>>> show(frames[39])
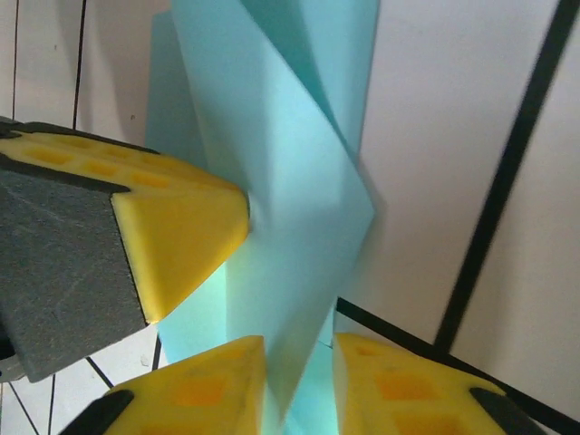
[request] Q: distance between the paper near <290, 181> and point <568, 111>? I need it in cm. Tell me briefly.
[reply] The Euclidean distance from the paper near <290, 181> to point <568, 111> measures 6.2cm.
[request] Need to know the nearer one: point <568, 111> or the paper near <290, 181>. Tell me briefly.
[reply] Depth-wise, of point <568, 111> and the paper near <290, 181>, the nearer is point <568, 111>.
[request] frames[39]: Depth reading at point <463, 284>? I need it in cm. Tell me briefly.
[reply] The estimated depth of point <463, 284> from the camera is 7.5cm.
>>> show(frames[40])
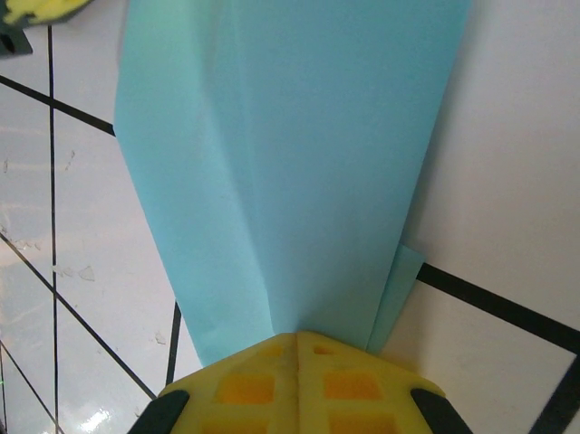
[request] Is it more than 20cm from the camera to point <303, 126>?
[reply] no
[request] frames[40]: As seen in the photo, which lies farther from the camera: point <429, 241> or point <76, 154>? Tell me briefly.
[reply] Comparing point <76, 154> and point <429, 241>, the more distant object is point <76, 154>.
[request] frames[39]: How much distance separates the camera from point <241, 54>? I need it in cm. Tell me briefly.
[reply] Point <241, 54> has a depth from the camera of 10.6cm.
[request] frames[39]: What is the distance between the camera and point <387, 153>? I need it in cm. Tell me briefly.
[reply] Relative to the camera, point <387, 153> sits at a depth of 8.4cm.
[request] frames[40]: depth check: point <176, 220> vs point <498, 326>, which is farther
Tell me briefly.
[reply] As for point <176, 220> and point <498, 326>, the farther away is point <176, 220>.
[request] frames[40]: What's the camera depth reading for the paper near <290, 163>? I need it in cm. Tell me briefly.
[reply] The range from the camera to the paper near <290, 163> is 8.0cm.
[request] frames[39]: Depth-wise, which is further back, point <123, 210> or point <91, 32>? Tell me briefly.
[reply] Of point <123, 210> and point <91, 32>, the one with the larger depth is point <91, 32>.
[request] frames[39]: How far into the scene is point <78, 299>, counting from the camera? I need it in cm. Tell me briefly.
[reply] Seen from the camera, point <78, 299> lies at a depth of 8.2cm.
